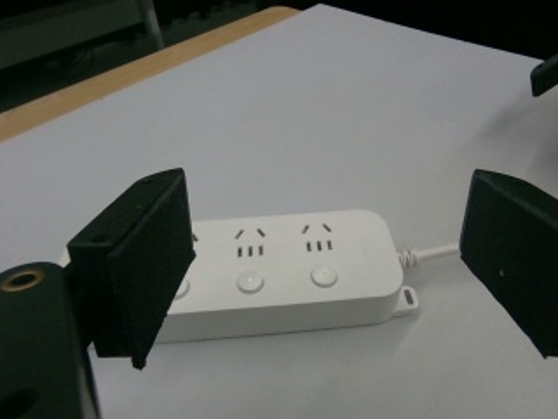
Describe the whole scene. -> A white power strip with sockets and round buttons lies on a pale tabletop, with its cord running off to the right. Dark gripper jaws frame it on the left and right. A wooden-coloured edge and a dark background are visible at the top.
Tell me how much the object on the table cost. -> Can't tell from the photo.
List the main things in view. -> Power strip, cord, pale tabletop, dark gripper jaws
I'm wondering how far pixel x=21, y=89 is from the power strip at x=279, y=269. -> Approx. 209.6 cm.
